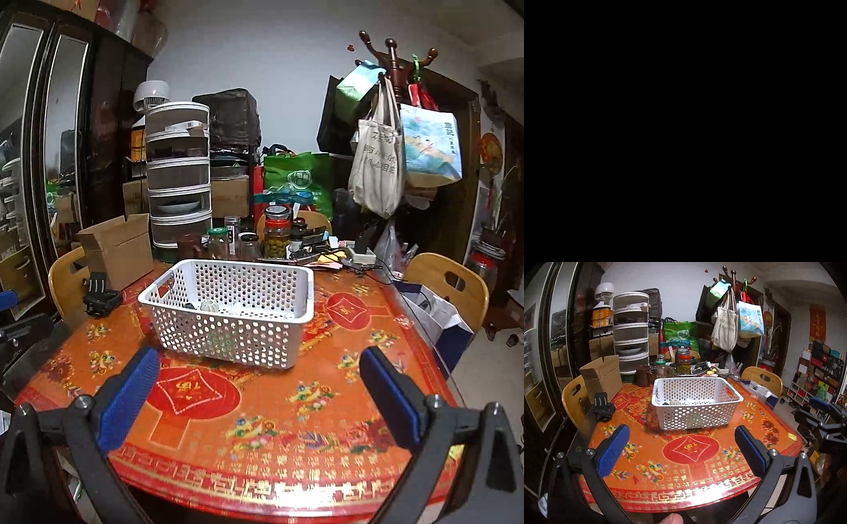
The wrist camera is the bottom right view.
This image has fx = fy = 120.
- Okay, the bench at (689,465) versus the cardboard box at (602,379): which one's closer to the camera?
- The bench.
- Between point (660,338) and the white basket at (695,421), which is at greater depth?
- Point (660,338).
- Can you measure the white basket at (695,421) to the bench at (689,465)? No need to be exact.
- 15 centimeters.
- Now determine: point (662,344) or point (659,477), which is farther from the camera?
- Point (662,344).
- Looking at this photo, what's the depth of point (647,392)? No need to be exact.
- 67 centimeters.
